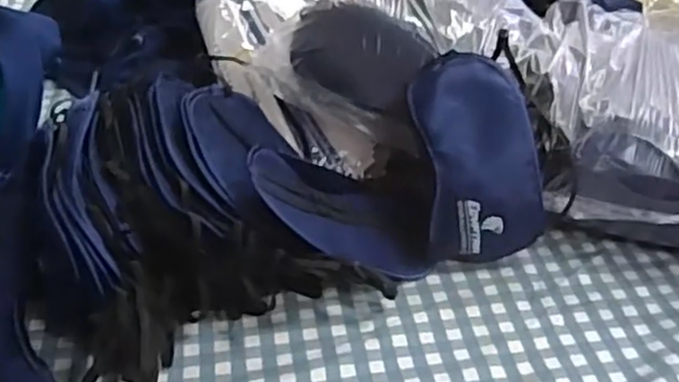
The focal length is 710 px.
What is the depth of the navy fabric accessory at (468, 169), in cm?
53.3
